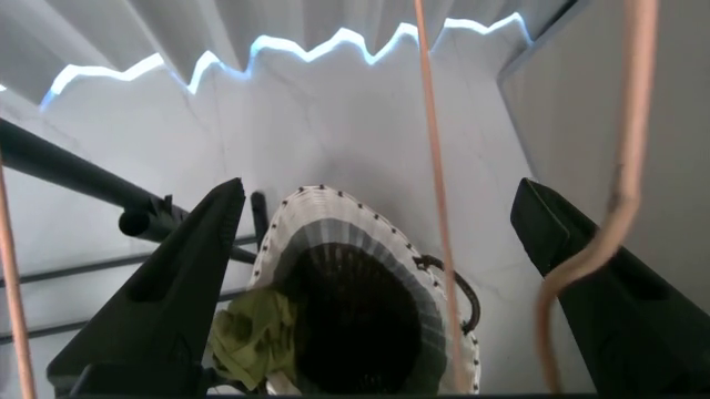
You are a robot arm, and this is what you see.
How much distance separates the camera from the surface at (114, 69)? Report lengths in metres.
=> About 1.072 meters.
I'd like the distance from the camera to the surface at (113, 52). Report lengths in metres.
=> About 1.008 meters.
More than 0.5 meters between the camera and the surface at (265, 182)?
=> Yes.
how far away is the surface at (595, 172) from the surface at (497, 108)
Report lengths in metres.
=> About 0.374 meters.
depth of the surface at (595, 172) relative to the surface at (111, 190), how much more
Report lengths in metres.
=> About 0.681 meters.
In the actual world, the surface at (129, 155) is how far from the surface at (113, 52)? Report lengths in metres.
=> About 0.291 meters.
i need the depth for the surface at (129, 155)
Report lengths in metres.
=> About 1.057 meters.
Find the real distance, not the image one, between the surface at (111, 190) and the surface at (114, 69). Report lengths in metres.
=> About 1.032 meters.
